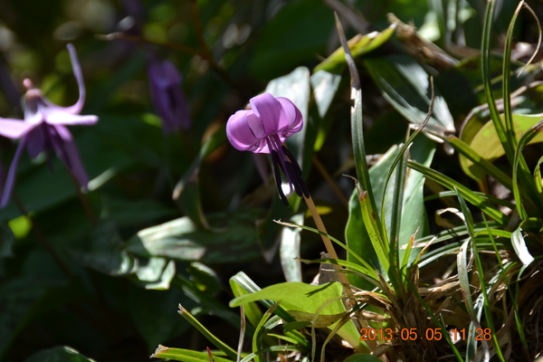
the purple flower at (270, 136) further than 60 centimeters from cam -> no
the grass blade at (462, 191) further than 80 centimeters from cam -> no
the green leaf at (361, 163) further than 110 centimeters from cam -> no
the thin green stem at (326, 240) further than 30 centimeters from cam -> yes
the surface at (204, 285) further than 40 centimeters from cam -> yes
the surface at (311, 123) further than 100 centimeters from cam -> no
